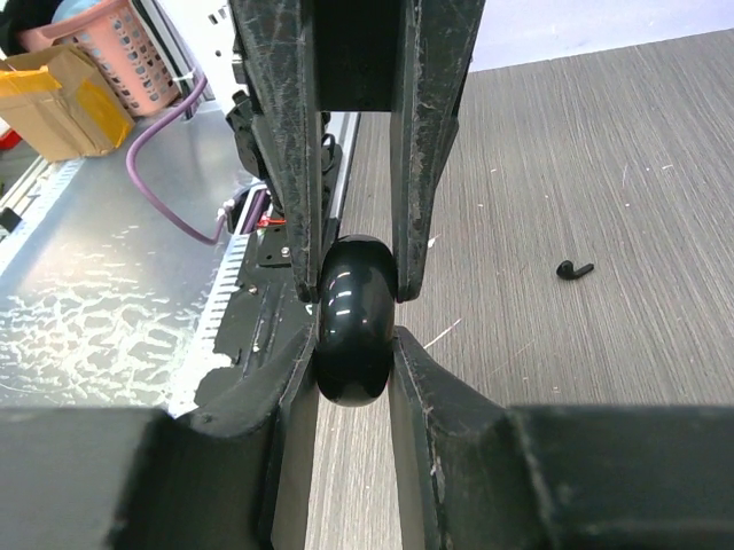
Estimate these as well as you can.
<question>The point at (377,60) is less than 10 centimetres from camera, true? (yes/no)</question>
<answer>no</answer>
